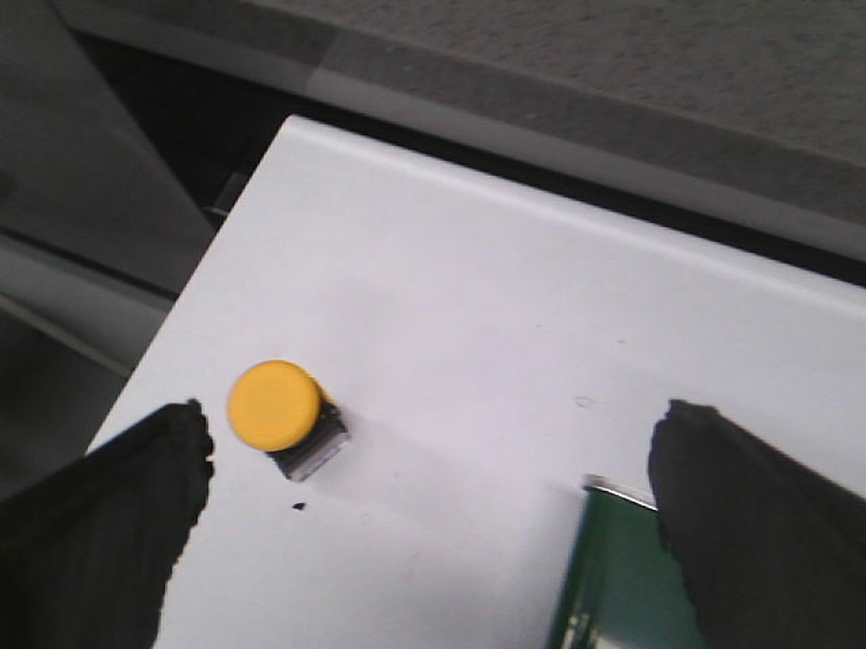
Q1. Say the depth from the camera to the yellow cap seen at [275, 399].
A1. 27.4 centimeters.

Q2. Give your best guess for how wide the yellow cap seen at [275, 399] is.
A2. 3.5 centimeters.

